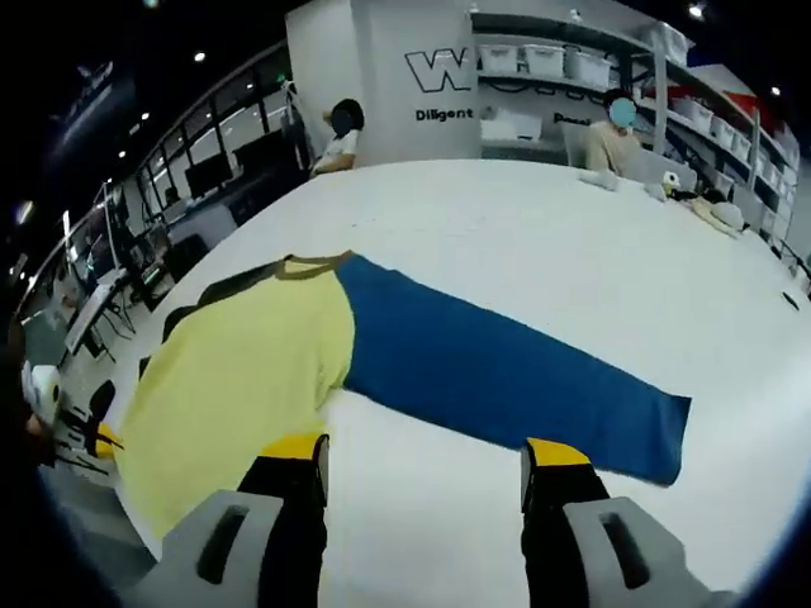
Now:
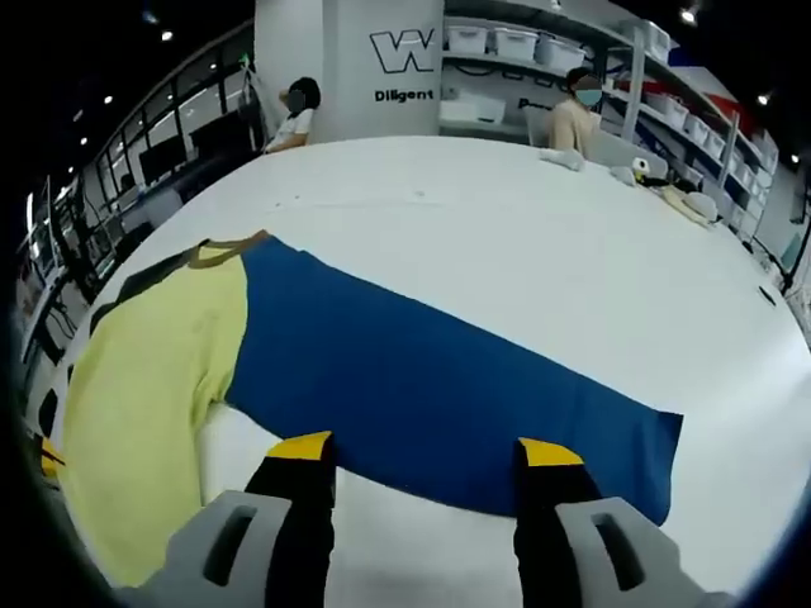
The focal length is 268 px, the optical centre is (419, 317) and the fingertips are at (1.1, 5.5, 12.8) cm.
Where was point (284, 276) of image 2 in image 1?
[379, 290]
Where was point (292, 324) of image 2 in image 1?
[396, 328]
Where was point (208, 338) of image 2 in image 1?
[318, 339]
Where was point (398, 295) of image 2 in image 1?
[477, 307]
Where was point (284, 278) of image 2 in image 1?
[379, 291]
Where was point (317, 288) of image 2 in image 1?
[409, 300]
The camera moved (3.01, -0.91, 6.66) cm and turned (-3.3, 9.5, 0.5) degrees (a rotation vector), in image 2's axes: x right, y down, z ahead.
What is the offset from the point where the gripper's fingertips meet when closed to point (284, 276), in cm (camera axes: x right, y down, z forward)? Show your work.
In image 1: (379, 290)
Lens distortion: too large to triangulate
Depth ≈ 22.2 cm
Right of the camera ≈ -12.4 cm
Down from the camera ≈ -3.7 cm
Offset = (right, down, depth) − fingertips = (-12.4, -3.7, 22.2) − (1.1, 5.5, 12.8) = (-13.5, -9.2, 9.4) cm
If I closed now, would that point be between the fingertips? no
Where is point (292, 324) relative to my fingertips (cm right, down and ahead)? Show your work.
In image 1: (396, 328)
Lens distortion: too large to triangulate
Depth ≈ 18.3 cm
Right of the camera ≈ -9.4 cm
Down from the camera ≈ 0.6 cm
Offset = (right, down, depth) − fingertips = (-9.4, 0.6, 18.3) − (1.1, 5.5, 12.8) = (-10.5, -4.9, 5.5) cm
If I closed now, would that point be between the fingertips? no
